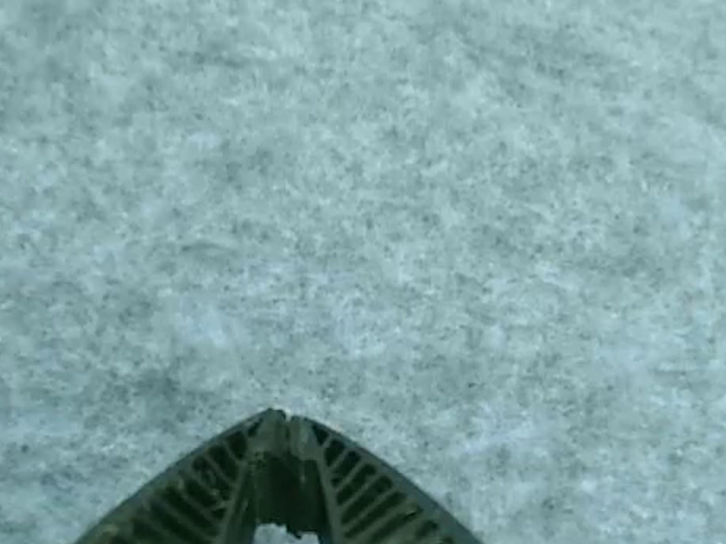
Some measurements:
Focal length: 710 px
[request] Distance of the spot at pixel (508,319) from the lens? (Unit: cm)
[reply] 14.8 cm or so.
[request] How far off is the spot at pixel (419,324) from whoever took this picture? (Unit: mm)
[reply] Maybe 143 mm.
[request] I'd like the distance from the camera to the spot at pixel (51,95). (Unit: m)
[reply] 0.135 m.
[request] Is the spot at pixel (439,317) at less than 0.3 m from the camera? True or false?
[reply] True.
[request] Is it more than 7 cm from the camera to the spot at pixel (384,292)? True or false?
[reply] True.
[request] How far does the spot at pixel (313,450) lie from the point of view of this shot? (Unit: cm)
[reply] Approximately 11.1 cm.
